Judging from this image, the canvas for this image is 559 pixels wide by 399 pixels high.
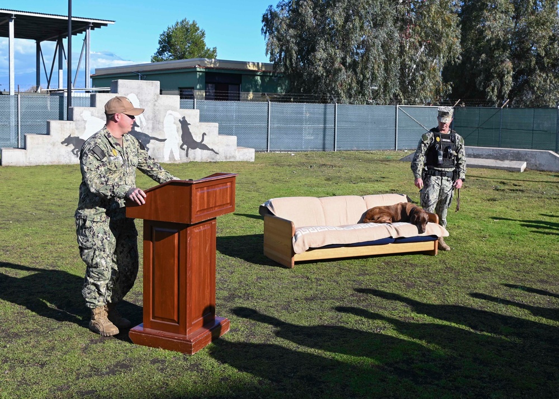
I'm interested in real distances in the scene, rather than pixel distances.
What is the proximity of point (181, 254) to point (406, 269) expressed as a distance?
388cm

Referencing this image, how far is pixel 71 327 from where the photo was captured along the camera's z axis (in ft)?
17.0

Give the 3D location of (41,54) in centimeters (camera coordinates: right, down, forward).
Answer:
(-1310, -799, 3303)

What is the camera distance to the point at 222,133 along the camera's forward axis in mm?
25484

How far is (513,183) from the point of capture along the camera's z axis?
17266 mm

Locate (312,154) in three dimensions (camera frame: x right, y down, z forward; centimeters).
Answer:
(146, -197, 2627)

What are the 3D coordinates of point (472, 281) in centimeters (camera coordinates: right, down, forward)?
(226, 96, 702)

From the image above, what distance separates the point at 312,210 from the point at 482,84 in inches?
1350

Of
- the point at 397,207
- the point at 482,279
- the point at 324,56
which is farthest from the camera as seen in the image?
the point at 324,56

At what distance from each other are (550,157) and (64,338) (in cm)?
1939

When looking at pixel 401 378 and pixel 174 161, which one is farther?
pixel 174 161

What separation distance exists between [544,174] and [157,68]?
26.1 metres

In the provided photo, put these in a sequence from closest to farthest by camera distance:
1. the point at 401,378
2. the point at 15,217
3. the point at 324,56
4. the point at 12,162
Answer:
the point at 401,378 → the point at 15,217 → the point at 12,162 → the point at 324,56

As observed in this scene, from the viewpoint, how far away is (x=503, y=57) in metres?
38.0

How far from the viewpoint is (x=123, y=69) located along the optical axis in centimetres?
4206

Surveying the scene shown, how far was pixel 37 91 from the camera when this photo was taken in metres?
31.3

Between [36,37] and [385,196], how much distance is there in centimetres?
2925

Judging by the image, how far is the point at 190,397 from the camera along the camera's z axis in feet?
12.8

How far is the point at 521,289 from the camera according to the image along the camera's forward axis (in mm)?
6699

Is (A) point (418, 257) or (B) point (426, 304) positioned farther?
(A) point (418, 257)

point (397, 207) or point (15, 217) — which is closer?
point (397, 207)

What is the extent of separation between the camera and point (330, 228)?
781 cm

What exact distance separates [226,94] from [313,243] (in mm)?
30608
